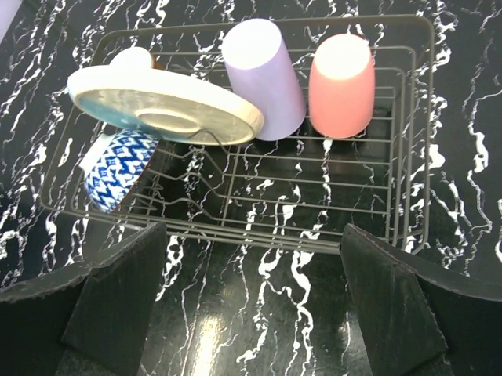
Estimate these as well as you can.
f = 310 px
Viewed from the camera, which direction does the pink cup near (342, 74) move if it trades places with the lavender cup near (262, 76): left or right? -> Left
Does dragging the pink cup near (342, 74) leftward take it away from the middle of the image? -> No
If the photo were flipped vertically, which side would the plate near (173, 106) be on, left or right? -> Left
